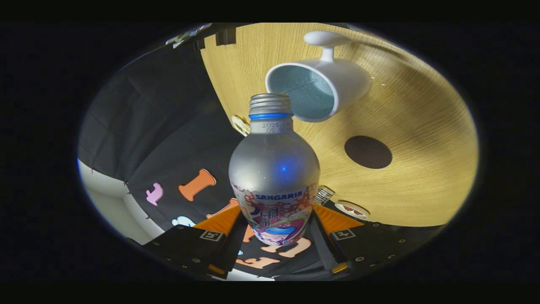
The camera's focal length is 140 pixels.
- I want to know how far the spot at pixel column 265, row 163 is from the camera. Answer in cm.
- Somewhere near 7.3 cm.
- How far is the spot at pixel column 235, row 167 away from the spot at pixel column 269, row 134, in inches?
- Roughly 1.2 in.
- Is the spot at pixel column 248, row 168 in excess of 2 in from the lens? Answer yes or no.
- yes
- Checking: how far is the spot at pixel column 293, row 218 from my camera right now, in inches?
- 3.4 in.
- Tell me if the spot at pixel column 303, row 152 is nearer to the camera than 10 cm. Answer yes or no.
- yes
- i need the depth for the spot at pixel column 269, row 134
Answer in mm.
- 81 mm, roughly.
